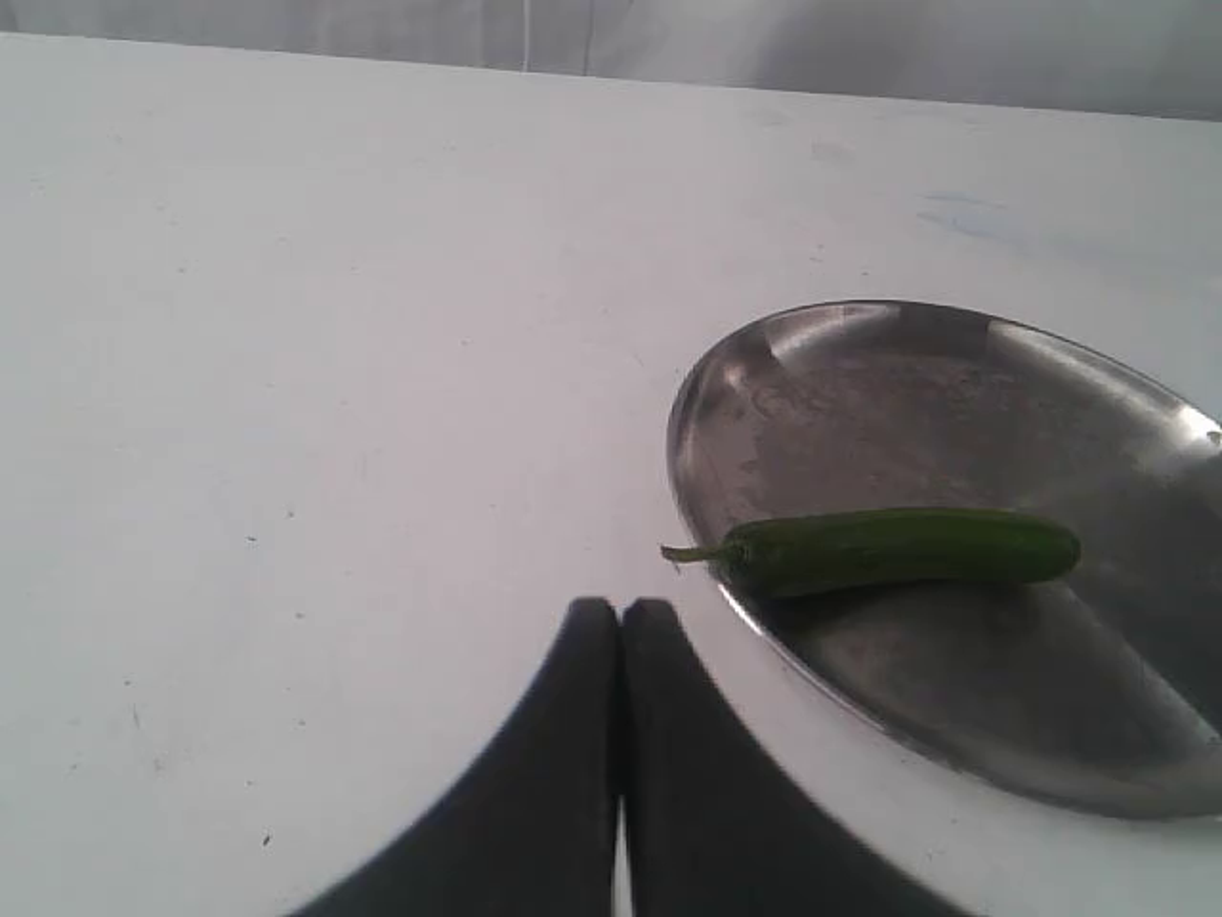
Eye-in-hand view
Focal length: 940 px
[request] Judging by the image, how wide do you think the vegetable is? Report lengths in centimeters.
[reply] 2.5
[request] Can you estimate how long the vegetable is? Report lengths in centimeters.
[reply] 13.3
[request] What depth would a depth sensor at the camera report for the plate? Report lengths in centimeters.
[reply] 27.7
